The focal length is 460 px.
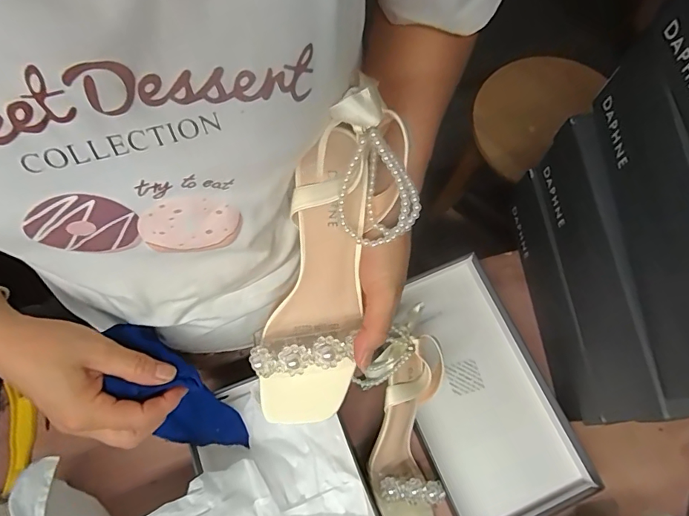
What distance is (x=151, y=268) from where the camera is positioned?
0.306 meters

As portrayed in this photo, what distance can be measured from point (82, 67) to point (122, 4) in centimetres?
3.1

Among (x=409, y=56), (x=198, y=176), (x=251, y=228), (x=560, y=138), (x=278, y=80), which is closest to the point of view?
(x=278, y=80)

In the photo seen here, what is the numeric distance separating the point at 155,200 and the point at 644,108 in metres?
0.390

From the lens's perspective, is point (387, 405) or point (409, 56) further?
point (387, 405)

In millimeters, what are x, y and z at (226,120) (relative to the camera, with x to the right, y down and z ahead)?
(-58, -66, 228)

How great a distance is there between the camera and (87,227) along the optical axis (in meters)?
0.251

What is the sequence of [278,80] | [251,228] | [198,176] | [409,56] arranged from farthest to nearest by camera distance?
[409,56]
[251,228]
[198,176]
[278,80]

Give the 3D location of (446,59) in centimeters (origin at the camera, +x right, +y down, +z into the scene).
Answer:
(7.6, -14.7, 35.0)

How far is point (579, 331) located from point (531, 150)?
16.00 inches

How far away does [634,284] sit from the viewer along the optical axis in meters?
0.407

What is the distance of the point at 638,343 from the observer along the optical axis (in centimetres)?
40.0

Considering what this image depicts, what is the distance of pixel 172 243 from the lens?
287 mm

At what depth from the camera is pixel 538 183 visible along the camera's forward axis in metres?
0.550

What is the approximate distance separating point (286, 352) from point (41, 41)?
220 mm

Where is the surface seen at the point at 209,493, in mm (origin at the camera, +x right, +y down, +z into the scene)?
(-129, 224, 421)

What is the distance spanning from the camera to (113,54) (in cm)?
19.4

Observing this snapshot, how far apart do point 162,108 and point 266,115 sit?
0.160 feet

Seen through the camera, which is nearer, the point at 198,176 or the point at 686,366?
the point at 198,176

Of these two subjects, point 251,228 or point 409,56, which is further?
point 409,56

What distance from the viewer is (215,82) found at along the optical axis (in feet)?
0.709

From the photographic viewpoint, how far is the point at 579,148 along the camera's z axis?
1.524 feet

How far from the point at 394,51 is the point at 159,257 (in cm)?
22.6
